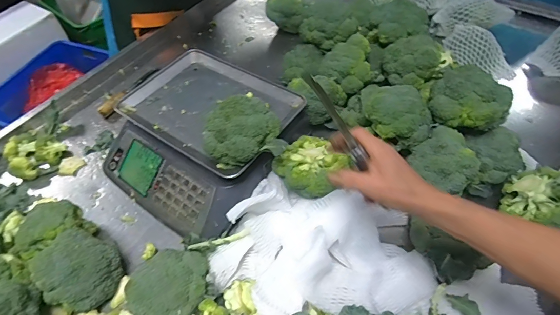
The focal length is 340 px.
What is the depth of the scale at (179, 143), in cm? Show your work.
Opposite edges: (254, 74), (143, 208)
Real size ≈ 35.9 cm
Size in pixels = √((254 - 143)² + (208 - 74)²) = 174 px
Distance = focal length · real size / size in pixels = 340 · 35.9 / 174 = 70.1 cm
